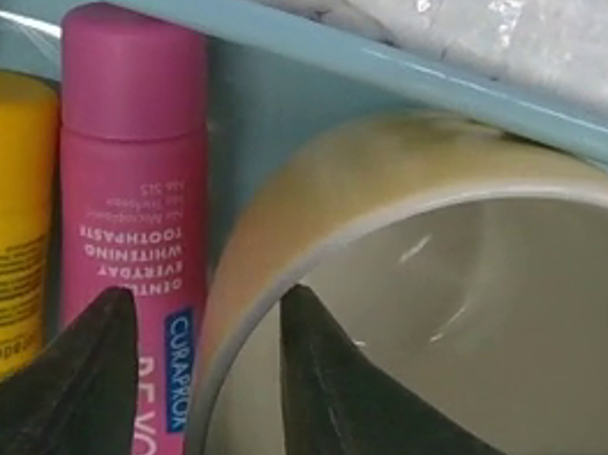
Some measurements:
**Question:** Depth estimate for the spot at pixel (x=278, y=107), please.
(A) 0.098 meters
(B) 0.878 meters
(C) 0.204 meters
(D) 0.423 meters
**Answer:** C

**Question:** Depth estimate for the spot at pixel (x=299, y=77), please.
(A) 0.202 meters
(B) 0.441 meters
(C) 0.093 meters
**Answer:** A

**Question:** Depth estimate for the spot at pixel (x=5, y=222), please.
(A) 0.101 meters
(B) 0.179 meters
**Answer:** B

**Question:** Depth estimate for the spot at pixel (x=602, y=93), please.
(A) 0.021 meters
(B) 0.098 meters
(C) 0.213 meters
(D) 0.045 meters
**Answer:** C

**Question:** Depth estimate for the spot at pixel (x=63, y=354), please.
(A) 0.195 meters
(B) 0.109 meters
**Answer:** B

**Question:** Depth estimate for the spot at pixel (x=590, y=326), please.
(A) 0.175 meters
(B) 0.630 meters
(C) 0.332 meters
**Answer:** A

